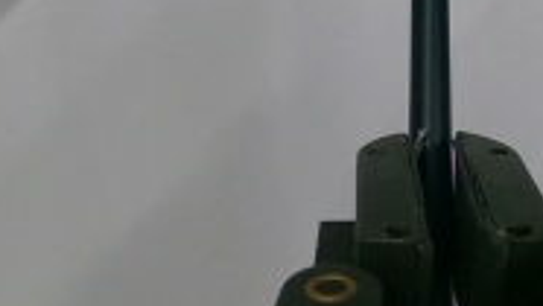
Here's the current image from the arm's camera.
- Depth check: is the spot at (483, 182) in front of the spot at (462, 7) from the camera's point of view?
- yep
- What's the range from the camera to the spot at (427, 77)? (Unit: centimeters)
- 8.9cm
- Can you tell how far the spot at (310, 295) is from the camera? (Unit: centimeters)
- 7.2cm
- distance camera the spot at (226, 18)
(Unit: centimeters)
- 19.1cm
